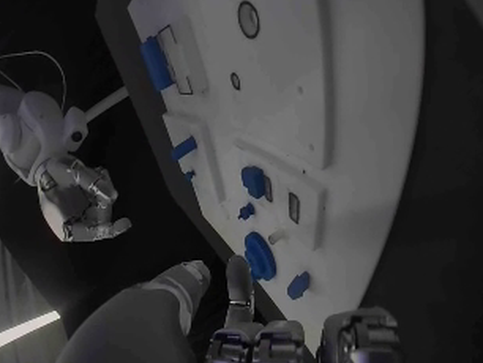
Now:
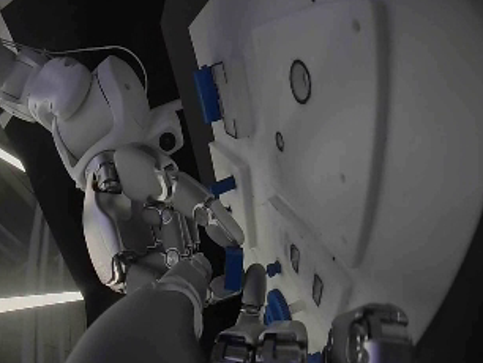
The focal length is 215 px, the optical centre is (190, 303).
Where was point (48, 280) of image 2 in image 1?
[19, 310]
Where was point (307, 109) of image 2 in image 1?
[257, 42]
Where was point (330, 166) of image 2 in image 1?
[287, 85]
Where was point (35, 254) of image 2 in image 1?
[2, 288]
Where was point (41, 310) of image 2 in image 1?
[20, 341]
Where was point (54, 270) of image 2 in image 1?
[24, 299]
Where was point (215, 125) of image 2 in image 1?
[166, 93]
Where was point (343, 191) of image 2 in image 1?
[303, 103]
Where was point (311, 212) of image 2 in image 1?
[276, 135]
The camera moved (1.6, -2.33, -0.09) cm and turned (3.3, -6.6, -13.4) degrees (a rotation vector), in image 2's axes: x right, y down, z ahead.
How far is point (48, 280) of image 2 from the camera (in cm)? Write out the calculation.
Match in image 1: (19, 310)
Lens distortion: too large to triangulate
Depth ≈ 223.5 cm
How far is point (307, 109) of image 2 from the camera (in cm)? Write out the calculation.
Match in image 1: (257, 42)
Lens distortion: too large to triangulate
Depth ≈ 9.8 cm
